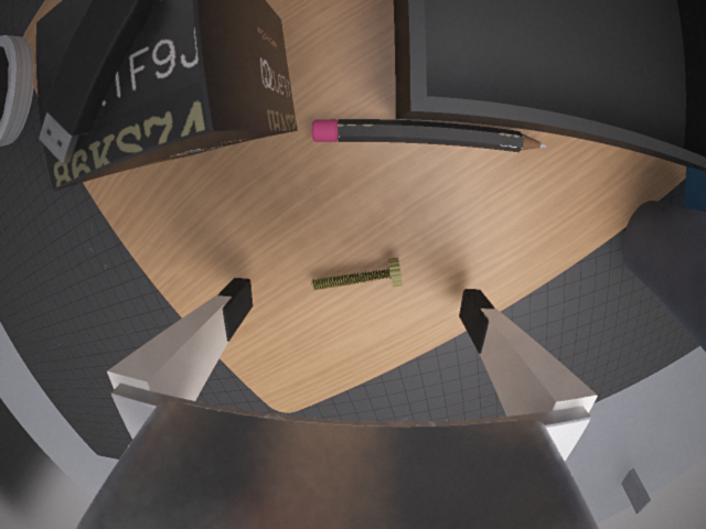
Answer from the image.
**Question:** For the pencil at (x=421, y=133) and the box at (x=175, y=85), whose distance to the camera is larger?
**Answer:** the pencil

**Question:** For the spot at (x=27, y=163) and the cup at (x=671, y=259), whose distance to the camera is larger?
**Answer:** the spot at (x=27, y=163)

**Question:** For the spot at (x=633, y=387) and the spot at (x=629, y=177), whose distance to the camera is larger?
**Answer:** the spot at (x=633, y=387)

**Question:** For the spot at (x=516, y=175) and the spot at (x=317, y=324), whose distance to the camera is larger?
**Answer:** the spot at (x=317, y=324)

**Question:** Camera-to-bolt at (x=360, y=278) range in centimetres?
**Answer:** Roughly 16.2 cm from the viewpoint.

